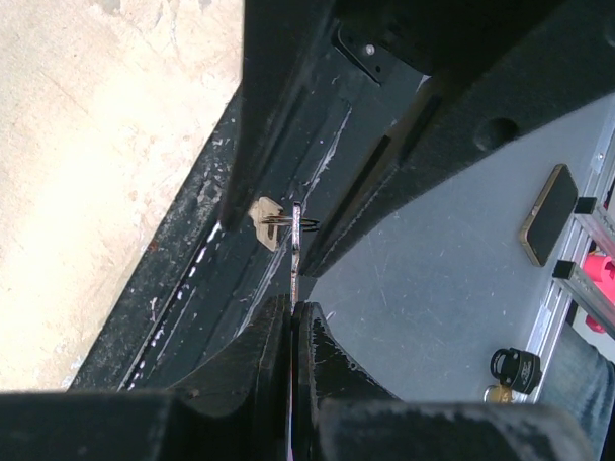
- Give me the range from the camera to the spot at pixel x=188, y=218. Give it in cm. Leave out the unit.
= 34.4
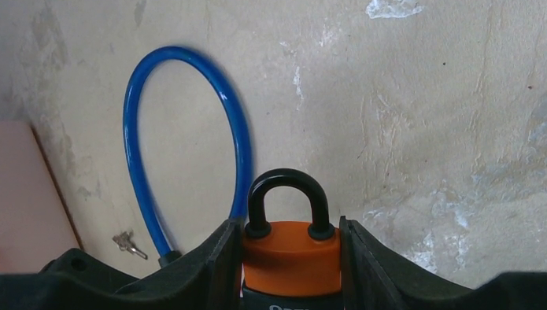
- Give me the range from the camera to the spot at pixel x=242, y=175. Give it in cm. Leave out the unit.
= 28.3
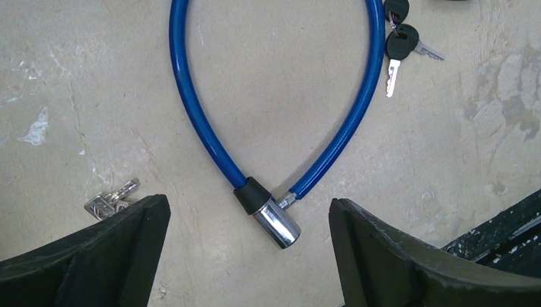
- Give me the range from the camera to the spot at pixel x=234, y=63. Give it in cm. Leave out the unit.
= 25.9
